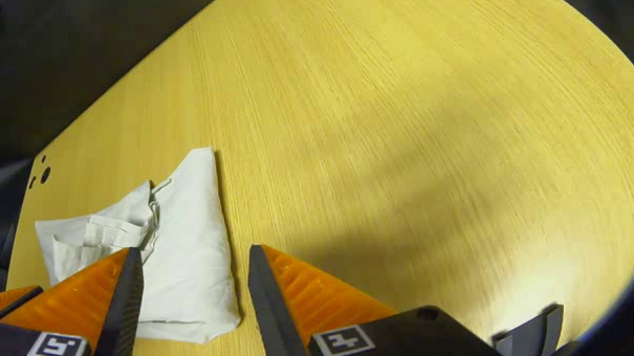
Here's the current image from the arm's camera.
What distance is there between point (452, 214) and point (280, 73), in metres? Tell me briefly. That's roughly 0.250 m.
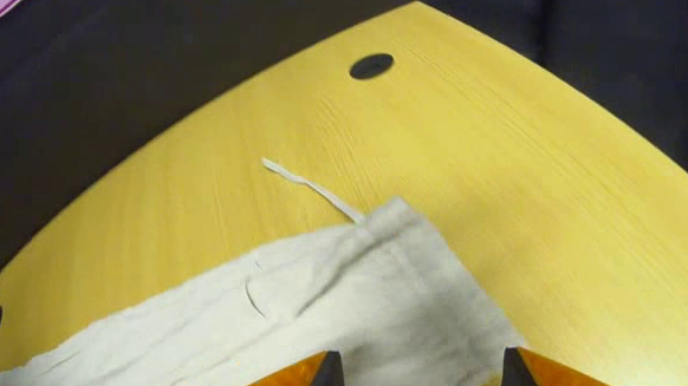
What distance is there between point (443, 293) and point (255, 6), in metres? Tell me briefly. That's roughly 0.410 m.
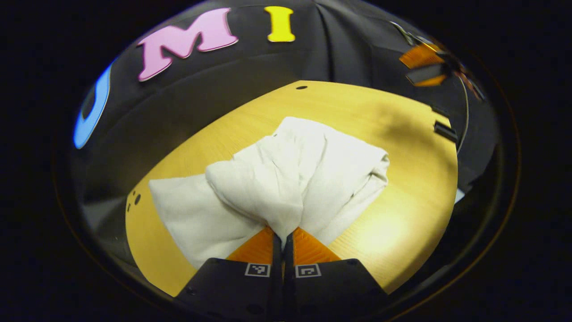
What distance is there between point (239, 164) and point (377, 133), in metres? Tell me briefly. That's roughly 0.282 m.
